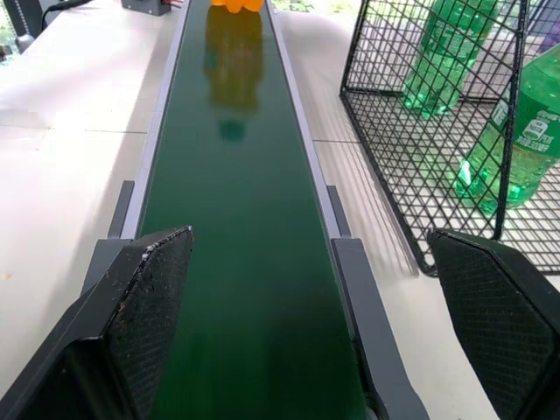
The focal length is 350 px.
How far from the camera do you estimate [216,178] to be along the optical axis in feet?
0.612

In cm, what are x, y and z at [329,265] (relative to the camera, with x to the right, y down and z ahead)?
(2.2, 2.4, 15.3)

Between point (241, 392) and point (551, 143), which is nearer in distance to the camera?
point (241, 392)

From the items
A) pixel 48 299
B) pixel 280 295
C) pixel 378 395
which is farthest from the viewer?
pixel 48 299

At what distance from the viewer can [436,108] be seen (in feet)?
1.243

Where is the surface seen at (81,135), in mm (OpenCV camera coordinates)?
(-178, -69, 309)

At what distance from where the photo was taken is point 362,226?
259 mm

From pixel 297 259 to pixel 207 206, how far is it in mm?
52

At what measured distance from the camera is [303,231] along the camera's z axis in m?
0.167

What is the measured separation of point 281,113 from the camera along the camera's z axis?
0.798ft

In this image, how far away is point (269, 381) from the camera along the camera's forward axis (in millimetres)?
119

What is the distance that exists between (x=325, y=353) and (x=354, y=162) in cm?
22.0

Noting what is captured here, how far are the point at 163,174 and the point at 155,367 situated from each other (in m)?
0.131

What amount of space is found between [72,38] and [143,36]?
88 millimetres

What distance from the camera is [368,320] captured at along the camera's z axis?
0.133 metres

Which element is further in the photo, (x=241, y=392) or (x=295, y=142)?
(x=295, y=142)

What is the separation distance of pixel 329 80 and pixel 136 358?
1.409ft

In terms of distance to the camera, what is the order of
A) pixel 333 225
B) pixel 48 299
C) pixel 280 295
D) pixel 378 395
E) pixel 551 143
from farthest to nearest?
1. pixel 551 143
2. pixel 48 299
3. pixel 333 225
4. pixel 280 295
5. pixel 378 395

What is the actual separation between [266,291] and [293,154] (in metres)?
0.096

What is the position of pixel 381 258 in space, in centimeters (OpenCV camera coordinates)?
(7.1, 3.3, 23.9)

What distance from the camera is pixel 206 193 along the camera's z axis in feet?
0.584

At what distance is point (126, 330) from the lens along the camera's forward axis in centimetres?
6.2

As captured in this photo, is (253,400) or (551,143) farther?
(551,143)
